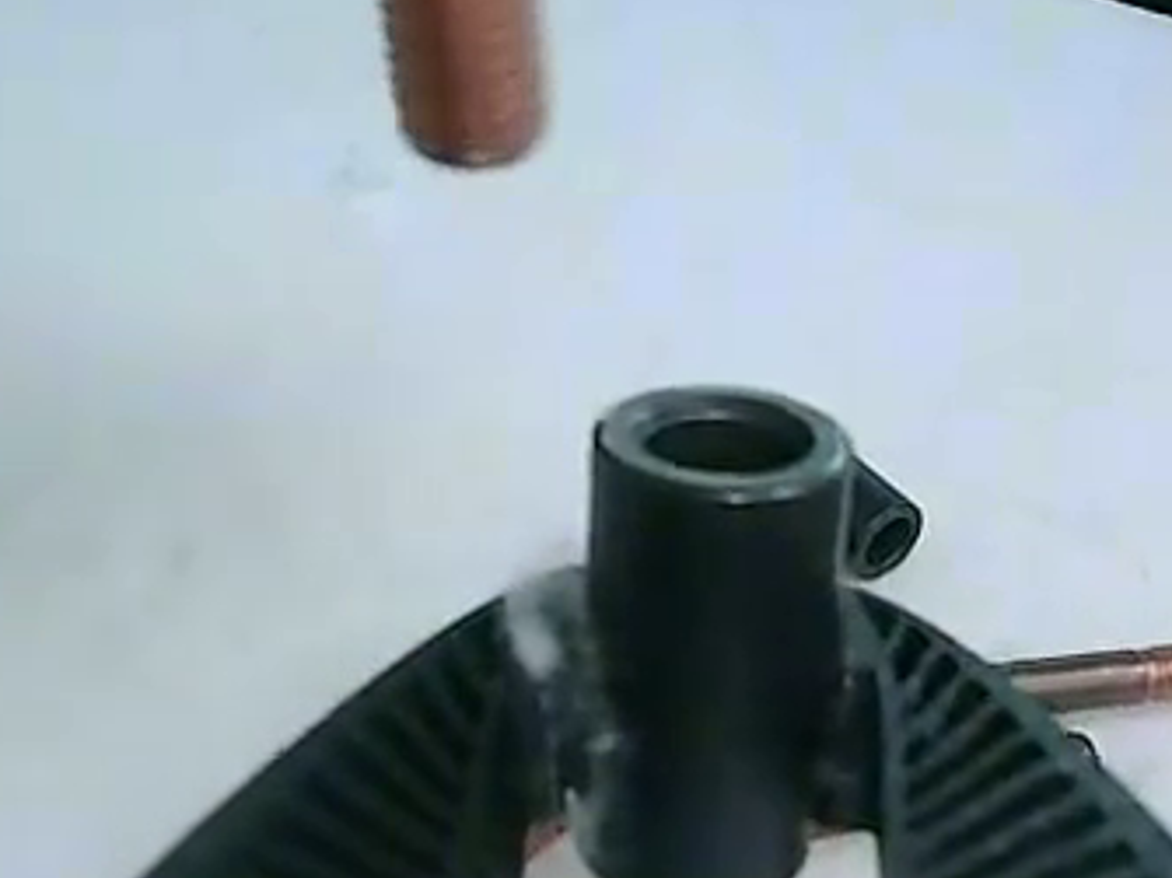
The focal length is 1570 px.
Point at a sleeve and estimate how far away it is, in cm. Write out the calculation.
Location: (722, 578)
Edge pixels: (588, 638), (842, 660)
Span in pixels = √((842 - 588)² + (660 - 638)²) = 255 px
True span ≈ 1.9 cm
Distance = focal length × true span / span in pixels = 1570 × 1.9 / 255 = 11.7 cm
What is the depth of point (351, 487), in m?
0.327
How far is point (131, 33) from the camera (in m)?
0.480
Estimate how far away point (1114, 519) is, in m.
0.311
